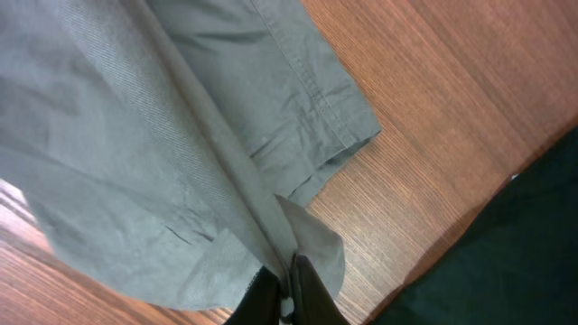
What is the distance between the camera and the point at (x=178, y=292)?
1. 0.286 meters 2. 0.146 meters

1

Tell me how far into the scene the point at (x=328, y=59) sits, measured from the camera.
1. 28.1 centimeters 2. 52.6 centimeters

1

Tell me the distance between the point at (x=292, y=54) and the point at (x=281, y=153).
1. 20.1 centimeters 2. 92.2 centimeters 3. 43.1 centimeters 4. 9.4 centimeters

4

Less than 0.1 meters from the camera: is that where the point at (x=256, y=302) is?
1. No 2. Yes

2

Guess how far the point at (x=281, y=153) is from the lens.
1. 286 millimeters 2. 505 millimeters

1

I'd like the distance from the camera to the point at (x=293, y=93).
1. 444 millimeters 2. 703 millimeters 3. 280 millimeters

3

